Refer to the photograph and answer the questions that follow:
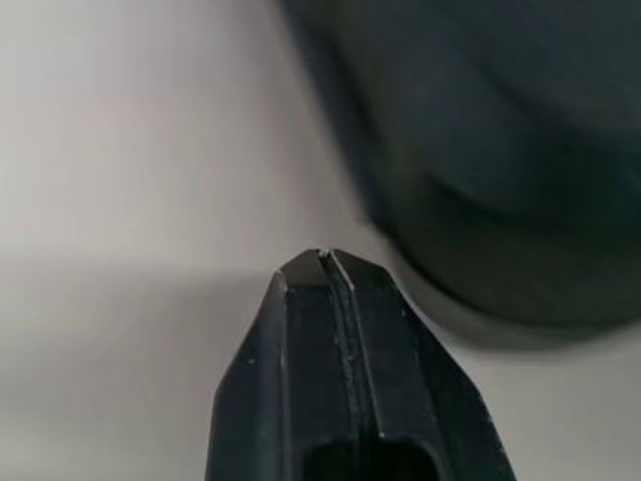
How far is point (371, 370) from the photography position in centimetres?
6.6

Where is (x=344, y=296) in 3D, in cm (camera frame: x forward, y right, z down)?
(7.7, 0.3, 0.7)

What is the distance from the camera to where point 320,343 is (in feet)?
0.23

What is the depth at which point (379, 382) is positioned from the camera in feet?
0.21

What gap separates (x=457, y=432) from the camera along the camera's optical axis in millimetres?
63

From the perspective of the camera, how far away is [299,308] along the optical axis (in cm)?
7.4

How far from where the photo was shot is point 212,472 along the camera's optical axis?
2.35 inches

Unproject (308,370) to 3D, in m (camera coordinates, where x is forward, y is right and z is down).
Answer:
(0.065, -0.001, 0.014)

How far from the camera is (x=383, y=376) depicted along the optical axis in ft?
0.22

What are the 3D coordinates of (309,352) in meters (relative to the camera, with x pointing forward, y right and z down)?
(0.067, -0.001, 0.013)

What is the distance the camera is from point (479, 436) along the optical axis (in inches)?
2.53

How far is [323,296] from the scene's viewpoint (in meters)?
0.08
